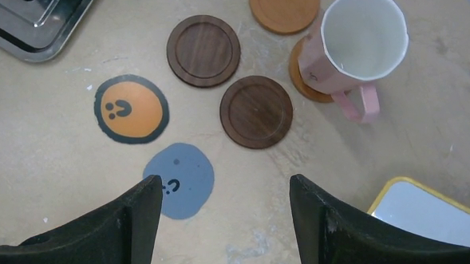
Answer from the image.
Turning the picture 90 degrees anticlockwise into portrait, which half would hold the pink cup, the bottom or top?
A. top B. bottom
Answer:
A. top
Sideways bump of the pink cup with the gripper: trailing edge is left or right, camera view?
A. right B. left
Answer:
B. left
